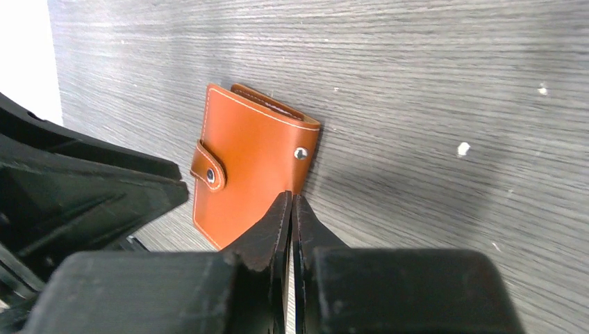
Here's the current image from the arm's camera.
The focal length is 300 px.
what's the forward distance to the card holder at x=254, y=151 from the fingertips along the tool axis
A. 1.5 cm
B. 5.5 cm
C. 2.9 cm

C

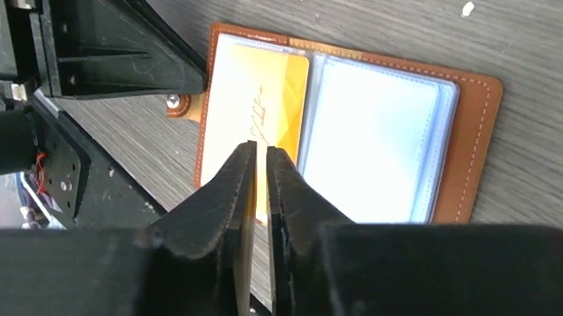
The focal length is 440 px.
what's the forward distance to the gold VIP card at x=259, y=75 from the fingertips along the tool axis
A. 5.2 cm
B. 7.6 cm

B

